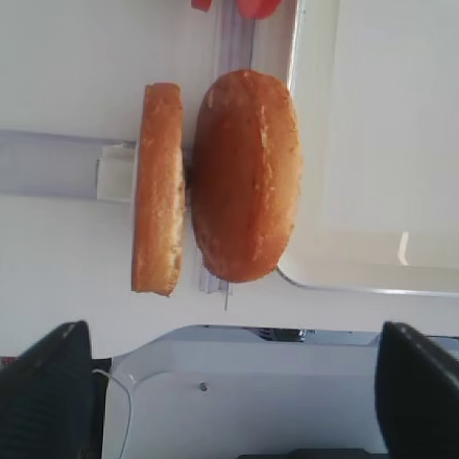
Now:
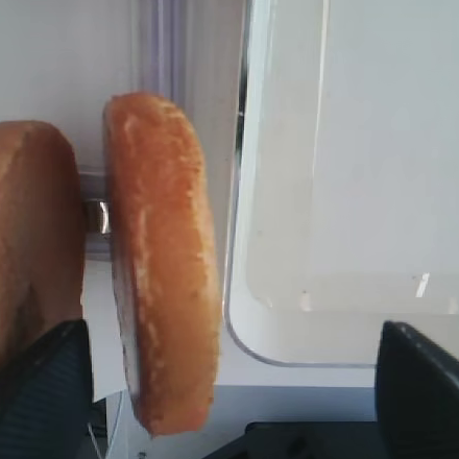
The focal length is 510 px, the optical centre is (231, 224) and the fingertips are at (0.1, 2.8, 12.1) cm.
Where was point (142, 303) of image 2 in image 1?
[264, 152]
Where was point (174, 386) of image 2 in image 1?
[276, 207]
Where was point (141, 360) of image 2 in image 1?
[260, 189]
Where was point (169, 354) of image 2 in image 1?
[277, 183]
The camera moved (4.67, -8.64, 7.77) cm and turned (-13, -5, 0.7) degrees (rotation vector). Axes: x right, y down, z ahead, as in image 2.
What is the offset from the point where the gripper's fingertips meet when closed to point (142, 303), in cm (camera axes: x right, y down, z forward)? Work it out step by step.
Match in image 1: (264, 152)
Lens distortion: small
With the camera's turn undone = (264, 152) rotated by (13, 5, -0.7) degrees = (311, 26)
Disparity in y = 26 - 303 = -277 px
Pixels from centre = 26 - 224 = -198 px
Depth = (focal length * move down - pixels from centre * move ahead) / disparity = (510 * (-8.64) - (-198) * 7.77) / (-277) = (-4406.4 - (-1538.46)) / (-277) = -2867.94 / (-277) = 10.4 cm
Right of the camera = (x - centre x) * depth / focal length = (142 - 231) * 10.4 / 510 = -1.8 cm
Down from the camera = (y - centre y) * depth / focal length = (303 - 224) * 10.4 / 510 = 1.6 cm
From the fingertips = (right, down, depth) - fingertips = (-1.8, 1.6, 10.4) - (0.1, 2.8, 12.1) = (-1.9, -1.2, -1.7) cm
Between the fingers? maybe
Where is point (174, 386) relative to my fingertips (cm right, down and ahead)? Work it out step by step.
Match in image 1: (276, 207)
Lens distortion: small
With the camera's turn undone = (276, 207) rotated by (13, 5, -0.7) degrees = (323, 86)
Disparity in y = 86 - 386 = -300 px
Pixels from centre = 86 - 224 = -138 px
Depth = (focal length * move down - pixels from centre * move ahead) / disparity = (510 * (-8.64) - (-138) * 7.77) / (-300) = (-4406.4 - (-1072.26)) / (-300) = -3334.14 / (-300) = 11.1 cm
Right of the camera = (x - centre x) * depth / focal length = (174 - 231) * 11.1 / 510 = -1.2 cm
Down from the camera = (y - centre y) * depth / focal length = (386 - 224) * 11.1 / 510 = 3.5 cm
From the fingertips = (right, down, depth) - fingertips = (-1.2, 3.5, 11.1) - (0.1, 2.8, 12.1) = (-1.3, 0.7, -1.0) cm
Between the fingers? yes
